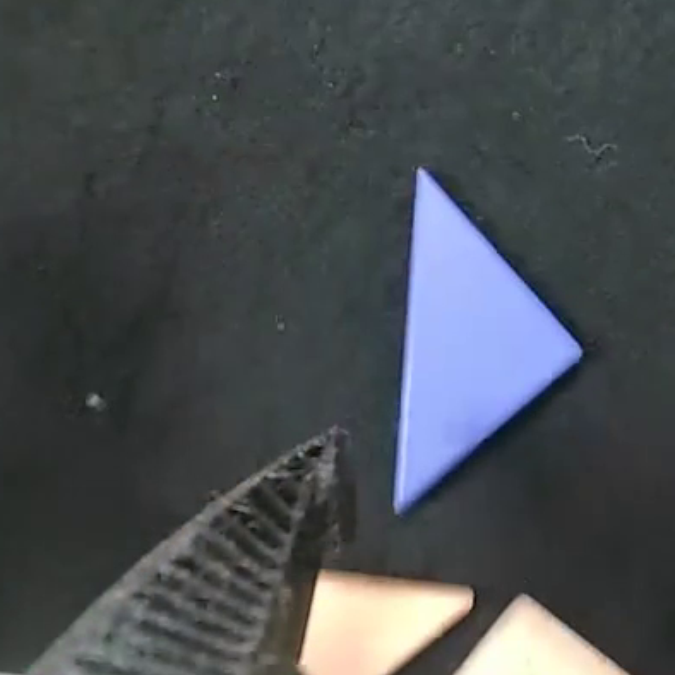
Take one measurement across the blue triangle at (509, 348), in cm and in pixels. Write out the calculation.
Real size ≈ 3.7 cm
Edges: (404, 341), (580, 353)
Apparent size = √((580 − 404)² + (353 − 341)²) = 176 px
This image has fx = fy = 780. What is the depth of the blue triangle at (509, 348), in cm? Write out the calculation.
Depth = focal length × real size / apparent size = 780 × 3.7 / 176 = 16.4 cm
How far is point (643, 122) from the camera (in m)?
0.16
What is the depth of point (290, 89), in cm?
16.9
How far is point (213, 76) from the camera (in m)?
0.17
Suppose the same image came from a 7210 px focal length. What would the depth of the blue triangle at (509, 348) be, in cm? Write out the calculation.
Depth = focal length × real size / apparent size = 7210 × 3.7 / 176 = 151.6 cm
